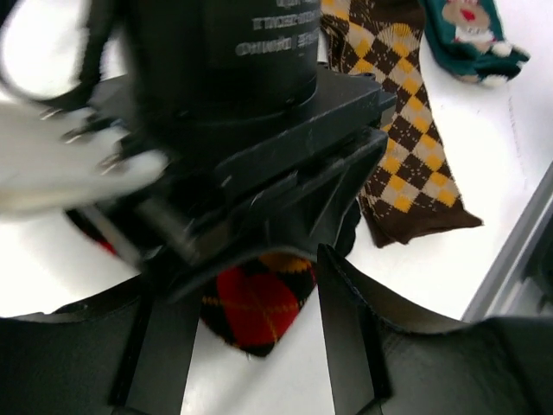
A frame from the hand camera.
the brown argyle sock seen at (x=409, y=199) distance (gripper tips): 0.135 m
